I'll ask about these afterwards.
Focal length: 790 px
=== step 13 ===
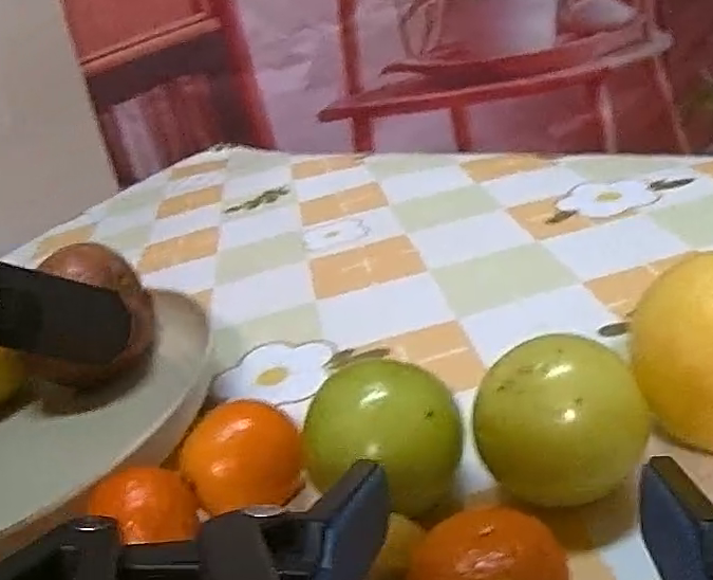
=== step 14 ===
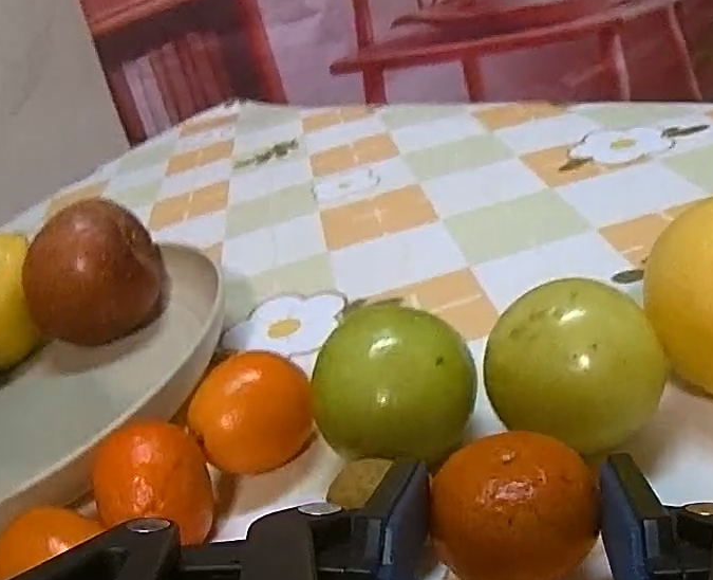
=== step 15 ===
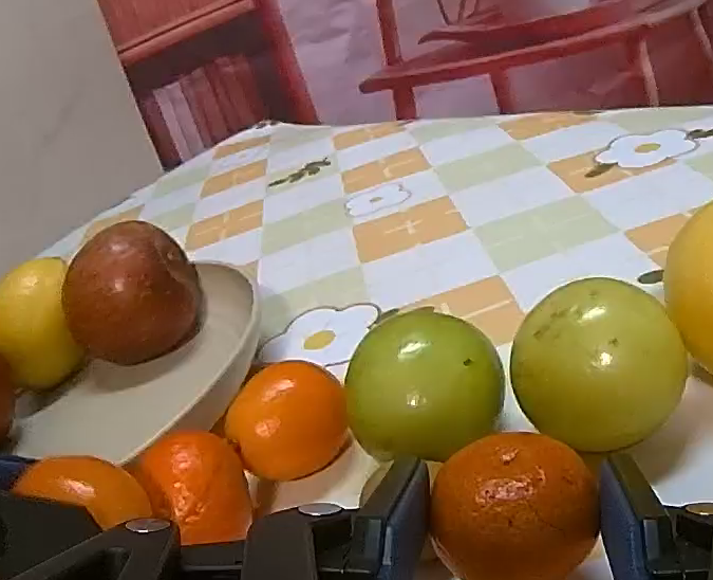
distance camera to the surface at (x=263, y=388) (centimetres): 24.1
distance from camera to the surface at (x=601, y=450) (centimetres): 19.7
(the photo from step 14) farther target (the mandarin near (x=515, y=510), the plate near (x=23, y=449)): plate
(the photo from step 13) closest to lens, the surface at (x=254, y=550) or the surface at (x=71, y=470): surface at (x=254, y=550)
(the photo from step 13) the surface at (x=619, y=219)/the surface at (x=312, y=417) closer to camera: surface at (x=312, y=417)
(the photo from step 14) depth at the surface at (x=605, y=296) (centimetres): 19.1
